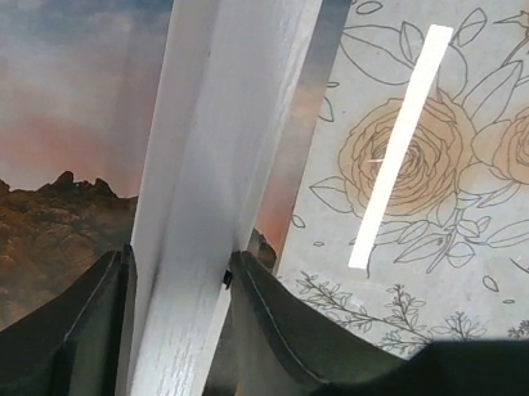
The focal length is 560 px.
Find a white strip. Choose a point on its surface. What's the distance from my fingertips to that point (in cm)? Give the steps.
Where the fingertips would meet: at (181, 257), depth ≈ 14.9 cm
White strip: at (438, 36), depth ≈ 14.7 cm
Ahead = object depth − fingertip depth = 14.7 − 14.9 = -0.2 cm
Right of the fingertips ≈ 6.8 cm
Down from the fingertips ≈ -5.9 cm
Distance = √(ahead² + right² + down²) = √((-0.2)² + 6.8² + (-5.9)²) = 9.0 cm
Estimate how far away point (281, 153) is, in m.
0.158
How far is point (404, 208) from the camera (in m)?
0.171
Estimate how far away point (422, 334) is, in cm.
19.4
